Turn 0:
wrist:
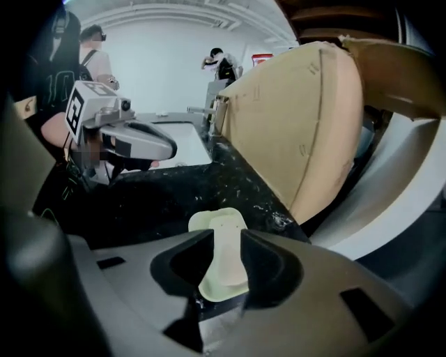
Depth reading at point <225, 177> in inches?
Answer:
10.1
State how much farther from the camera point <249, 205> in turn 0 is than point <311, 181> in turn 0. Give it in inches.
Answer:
2.1
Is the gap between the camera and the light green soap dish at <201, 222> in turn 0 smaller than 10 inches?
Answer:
yes
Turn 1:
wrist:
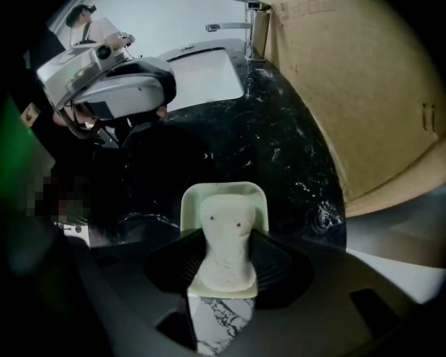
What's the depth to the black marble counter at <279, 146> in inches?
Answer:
4.9
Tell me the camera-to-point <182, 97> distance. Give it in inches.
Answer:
6.6
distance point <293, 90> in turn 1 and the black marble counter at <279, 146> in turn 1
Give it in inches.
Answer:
6.3
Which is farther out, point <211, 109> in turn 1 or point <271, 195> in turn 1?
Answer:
point <211, 109> in turn 1
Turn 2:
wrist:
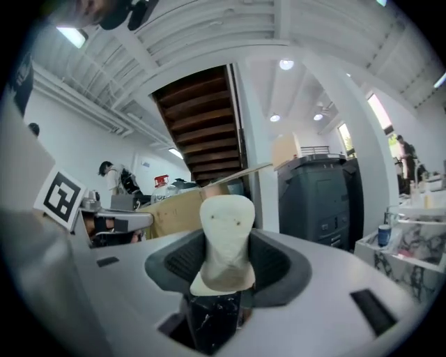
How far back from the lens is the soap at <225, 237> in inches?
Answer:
3.6
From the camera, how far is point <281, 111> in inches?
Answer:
158.4
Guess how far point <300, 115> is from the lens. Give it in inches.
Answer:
162.5
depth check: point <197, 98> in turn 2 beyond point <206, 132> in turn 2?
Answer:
no
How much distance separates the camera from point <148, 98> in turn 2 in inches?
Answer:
48.7
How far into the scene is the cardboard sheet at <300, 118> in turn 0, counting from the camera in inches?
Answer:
5.1
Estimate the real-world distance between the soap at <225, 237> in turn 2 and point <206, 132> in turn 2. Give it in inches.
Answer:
78.3
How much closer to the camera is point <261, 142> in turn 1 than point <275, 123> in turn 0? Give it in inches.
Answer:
2.2
